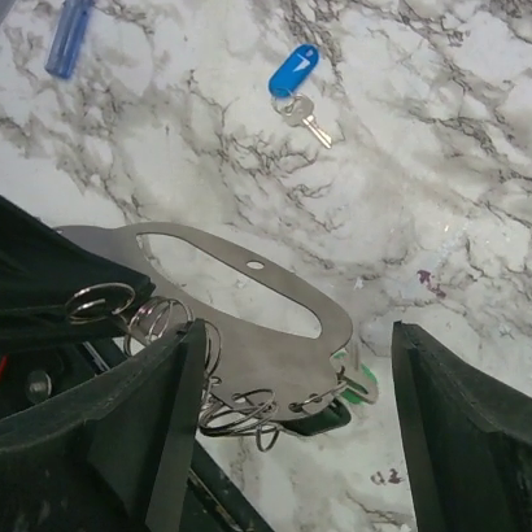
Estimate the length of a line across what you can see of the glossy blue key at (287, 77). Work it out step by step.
Physical size: about 5.0 cm
Edges: (272, 96), (315, 47)
Size in pixels = sqrt((315 - 272)^2 + (96 - 47)^2) = 65 px
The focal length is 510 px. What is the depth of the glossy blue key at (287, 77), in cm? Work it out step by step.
Depth = focal length * physical size / size in pixels = 510 * 5.0 / 65 = 39.2 cm
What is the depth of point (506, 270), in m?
0.33
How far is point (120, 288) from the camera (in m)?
0.18
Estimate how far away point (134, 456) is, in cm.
8.8
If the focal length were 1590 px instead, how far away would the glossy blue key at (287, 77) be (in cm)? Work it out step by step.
Depth = focal length * physical size / size in pixels = 1590 * 5.0 / 65 = 122.3 cm
